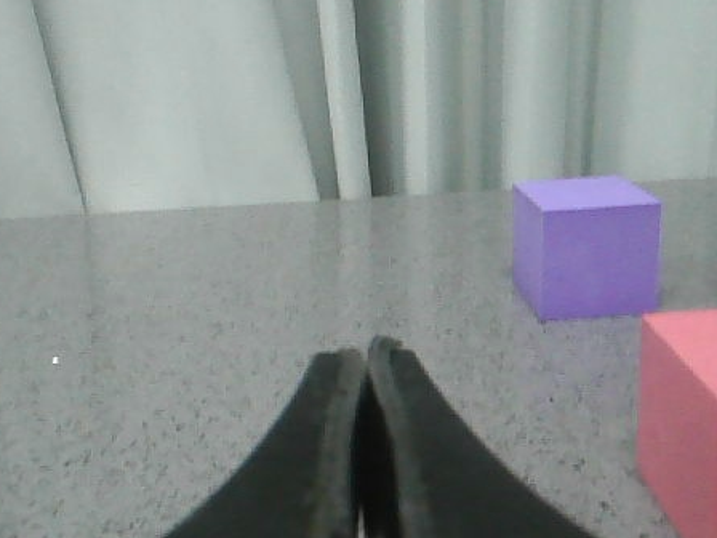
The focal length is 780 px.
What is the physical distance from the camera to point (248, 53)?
0.623 m

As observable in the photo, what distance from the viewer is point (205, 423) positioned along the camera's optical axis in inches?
13.26

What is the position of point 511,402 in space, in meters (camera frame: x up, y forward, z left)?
(-0.056, 0.337, -0.065)

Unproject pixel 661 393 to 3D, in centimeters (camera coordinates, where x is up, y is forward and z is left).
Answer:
(-4.1, 26.2, -10.0)

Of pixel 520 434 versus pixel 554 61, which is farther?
pixel 554 61

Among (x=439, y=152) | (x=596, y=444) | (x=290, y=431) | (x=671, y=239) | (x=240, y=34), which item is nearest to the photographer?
(x=290, y=431)

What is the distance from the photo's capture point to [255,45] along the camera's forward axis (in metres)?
0.620

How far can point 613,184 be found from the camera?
0.432 meters

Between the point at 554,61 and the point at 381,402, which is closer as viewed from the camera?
the point at 381,402

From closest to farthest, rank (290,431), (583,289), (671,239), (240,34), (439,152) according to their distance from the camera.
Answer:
(290,431) → (583,289) → (671,239) → (240,34) → (439,152)

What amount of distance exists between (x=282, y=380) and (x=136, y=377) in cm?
7.2

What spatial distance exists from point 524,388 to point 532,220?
4.23 inches

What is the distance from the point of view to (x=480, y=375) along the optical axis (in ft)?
1.184

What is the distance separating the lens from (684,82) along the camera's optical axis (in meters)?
0.647

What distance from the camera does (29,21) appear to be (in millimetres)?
605

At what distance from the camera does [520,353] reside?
38.1 centimetres

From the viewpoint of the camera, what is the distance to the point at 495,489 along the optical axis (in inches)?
3.12

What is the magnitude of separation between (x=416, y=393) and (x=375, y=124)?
57.9cm

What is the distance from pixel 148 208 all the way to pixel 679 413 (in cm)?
51.3

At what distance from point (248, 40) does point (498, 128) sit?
0.225 meters

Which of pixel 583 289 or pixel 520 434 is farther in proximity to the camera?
pixel 583 289

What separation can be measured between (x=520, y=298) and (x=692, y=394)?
8.09 inches

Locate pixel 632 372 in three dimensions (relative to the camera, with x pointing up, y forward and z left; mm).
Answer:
(-46, 356, -123)
